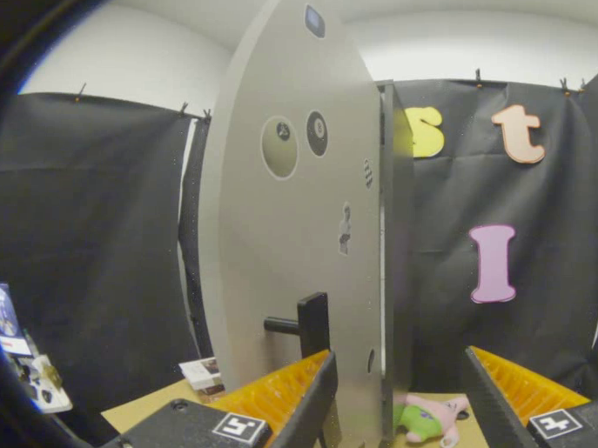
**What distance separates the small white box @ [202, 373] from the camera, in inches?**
32.2 in

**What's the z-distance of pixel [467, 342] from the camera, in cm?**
76.4 cm

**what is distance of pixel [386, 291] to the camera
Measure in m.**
0.451 m

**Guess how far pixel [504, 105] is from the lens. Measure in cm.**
78.3 cm

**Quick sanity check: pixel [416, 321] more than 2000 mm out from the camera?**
no

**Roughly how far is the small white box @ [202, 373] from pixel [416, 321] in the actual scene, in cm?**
81.2 cm

